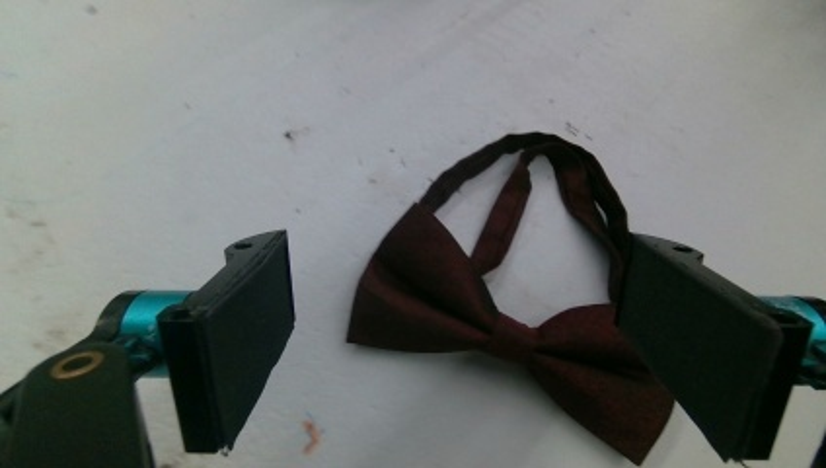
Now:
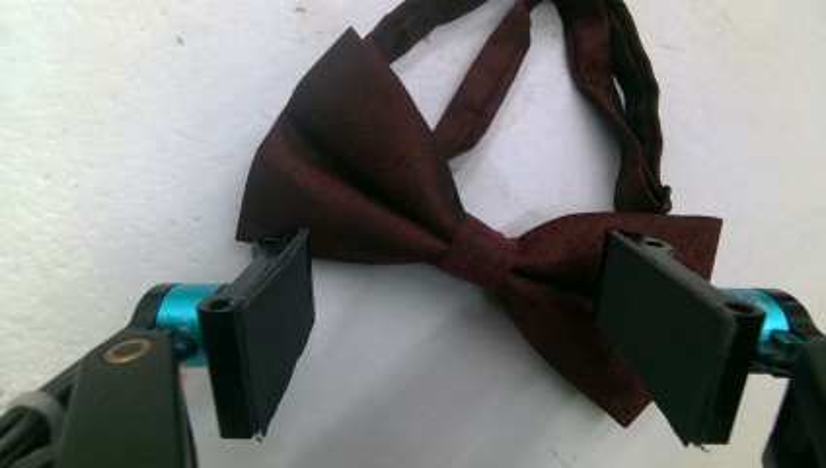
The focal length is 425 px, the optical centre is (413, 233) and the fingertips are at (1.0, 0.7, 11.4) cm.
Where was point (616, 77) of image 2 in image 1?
[598, 202]
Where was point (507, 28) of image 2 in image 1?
[514, 181]
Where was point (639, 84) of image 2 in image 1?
[613, 208]
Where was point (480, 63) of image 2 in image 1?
[498, 206]
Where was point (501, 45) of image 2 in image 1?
[511, 192]
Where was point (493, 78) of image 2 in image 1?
[508, 215]
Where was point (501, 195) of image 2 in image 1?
[524, 297]
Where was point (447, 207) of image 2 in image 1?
[486, 311]
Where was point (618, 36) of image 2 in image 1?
[593, 176]
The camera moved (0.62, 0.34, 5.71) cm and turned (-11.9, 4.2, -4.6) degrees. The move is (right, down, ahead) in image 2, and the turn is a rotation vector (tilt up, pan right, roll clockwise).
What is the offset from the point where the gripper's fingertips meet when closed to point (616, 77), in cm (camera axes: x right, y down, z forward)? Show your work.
Same point in image 1: (598, 202)
Lens distortion: small
Corrected for the turn = (598, 202) rotated by (11.9, -4.2, 4.6) degrees = (573, 127)
Parallax in y = 127 - 77 = 50 px
Pixels from centre = 127 - 233 = -106 px
Depth = (focal length · move down - pixels from centre · move ahead) / parallax = (425 · 0.34 - (-106) · 5.71) / 50 = (144.5 - (-605.26)) / 50 = 749.76 / 50 = 15.0 cm
Right of the camera ≈ 7.3 cm
Down from the camera ≈ -5.6 cm
From the fingertips = (right, down, depth) - fingertips = (7.3, -5.6, 15.0) - (1.0, 0.7, 11.4) = (6.3, -6.3, 3.6) cm
Would the fingertips close on that exact spot? no
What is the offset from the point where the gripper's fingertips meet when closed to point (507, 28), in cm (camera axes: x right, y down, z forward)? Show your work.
Same point in image 1: (514, 181)
Lens distortion: small
Corrected for the turn = (514, 181) rotated by (11.9, -4.2, 4.6) degrees = (493, 97)
Parallax in y = 97 - 28 = 69 px
Pixels from centre = 97 - 233 = -136 px
Depth = (focal length · move down - pixels from centre · move ahead) / parallax = (425 · 0.34 - (-136) · 5.71) / 69 = (144.5 - (-776.56)) / 69 = 921.06 / 69 = 13.3 cm
Right of the camera = (x - centre x) · depth / focal length = (507 - 413) · 13.3 / 425 = 2.9 cm
Down from the camera = (y - centre y) · depth / focal length = (28 - 233) · 13.3 / 425 = -6.4 cm
From the fingertips = (right, down, depth) - fingertips = (2.9, -6.4, 13.3) - (1.0, 0.7, 11.4) = (1.9, -7.1, 1.9) cm
Would the fingertips close on that exact spot? no
